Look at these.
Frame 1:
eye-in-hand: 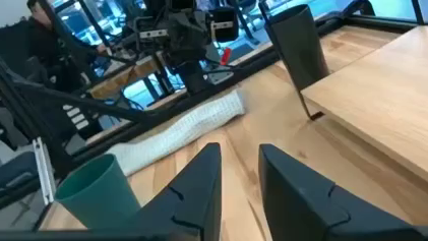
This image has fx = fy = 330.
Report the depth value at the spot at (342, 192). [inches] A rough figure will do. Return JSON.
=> {"value_in": 3}
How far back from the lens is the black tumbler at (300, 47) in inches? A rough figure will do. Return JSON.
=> {"value_in": 20}
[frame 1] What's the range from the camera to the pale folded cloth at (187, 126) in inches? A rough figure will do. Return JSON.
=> {"value_in": 25}
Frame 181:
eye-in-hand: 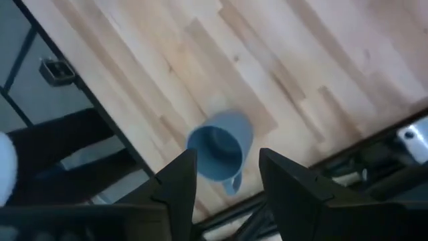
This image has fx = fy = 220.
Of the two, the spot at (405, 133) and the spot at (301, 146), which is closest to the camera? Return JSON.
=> {"value": "spot at (405, 133)"}
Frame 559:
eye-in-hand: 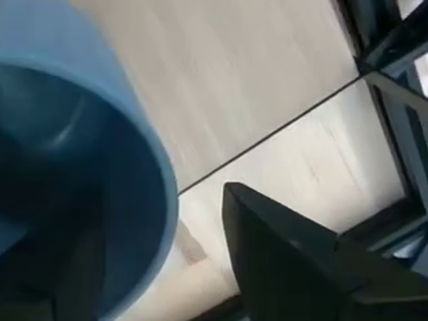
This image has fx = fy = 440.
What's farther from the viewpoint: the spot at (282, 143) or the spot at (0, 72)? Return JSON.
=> {"value": "spot at (282, 143)"}
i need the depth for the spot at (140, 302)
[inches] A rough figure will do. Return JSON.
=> {"value_in": 13}
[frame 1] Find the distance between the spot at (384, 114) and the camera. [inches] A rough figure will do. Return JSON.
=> {"value_in": 13}
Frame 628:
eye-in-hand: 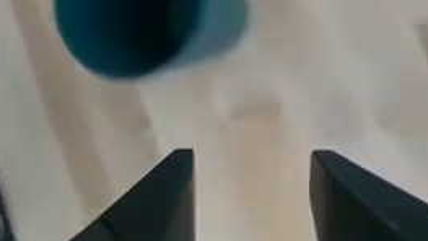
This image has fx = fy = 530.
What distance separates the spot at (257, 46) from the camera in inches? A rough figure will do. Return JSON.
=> {"value_in": 13}
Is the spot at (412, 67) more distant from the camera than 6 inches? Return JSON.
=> {"value": true}
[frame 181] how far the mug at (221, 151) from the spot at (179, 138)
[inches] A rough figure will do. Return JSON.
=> {"value_in": 3}
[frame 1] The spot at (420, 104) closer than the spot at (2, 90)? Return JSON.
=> {"value": true}
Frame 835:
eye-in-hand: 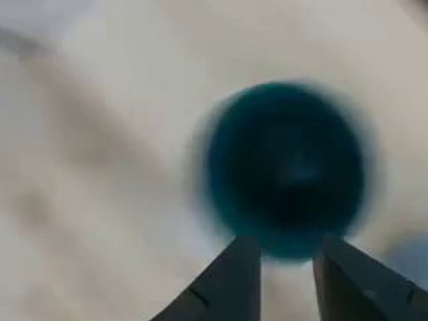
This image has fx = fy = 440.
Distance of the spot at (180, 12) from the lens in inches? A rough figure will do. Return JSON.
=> {"value_in": 12}
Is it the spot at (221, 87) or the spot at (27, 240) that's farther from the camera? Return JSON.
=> {"value": "spot at (27, 240)"}
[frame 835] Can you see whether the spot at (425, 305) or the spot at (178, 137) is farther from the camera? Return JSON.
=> {"value": "spot at (178, 137)"}
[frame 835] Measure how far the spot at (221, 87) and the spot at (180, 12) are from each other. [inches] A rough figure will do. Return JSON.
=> {"value_in": 2}
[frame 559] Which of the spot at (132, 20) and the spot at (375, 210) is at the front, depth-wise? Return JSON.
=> {"value": "spot at (132, 20)"}
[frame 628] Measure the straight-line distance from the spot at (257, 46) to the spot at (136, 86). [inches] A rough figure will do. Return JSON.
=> {"value_in": 4}
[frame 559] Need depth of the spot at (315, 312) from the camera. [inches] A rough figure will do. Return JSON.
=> {"value_in": 3}
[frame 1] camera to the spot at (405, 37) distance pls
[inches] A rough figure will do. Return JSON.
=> {"value_in": 18}
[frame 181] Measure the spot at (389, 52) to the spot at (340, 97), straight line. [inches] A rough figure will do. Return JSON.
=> {"value_in": 3}
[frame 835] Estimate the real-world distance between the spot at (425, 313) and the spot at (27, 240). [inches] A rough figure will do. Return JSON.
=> {"value_in": 15}
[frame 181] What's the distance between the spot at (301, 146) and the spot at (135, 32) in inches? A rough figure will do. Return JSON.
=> {"value_in": 14}
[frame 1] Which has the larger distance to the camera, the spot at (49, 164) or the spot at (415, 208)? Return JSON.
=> {"value": "spot at (49, 164)"}
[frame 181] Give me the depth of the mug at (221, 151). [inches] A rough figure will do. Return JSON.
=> {"value_in": 15}
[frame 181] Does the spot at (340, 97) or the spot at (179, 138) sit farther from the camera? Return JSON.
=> {"value": "spot at (179, 138)"}
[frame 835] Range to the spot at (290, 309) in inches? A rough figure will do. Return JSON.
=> {"value_in": 14}
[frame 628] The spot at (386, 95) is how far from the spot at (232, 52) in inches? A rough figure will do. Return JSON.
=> {"value_in": 4}
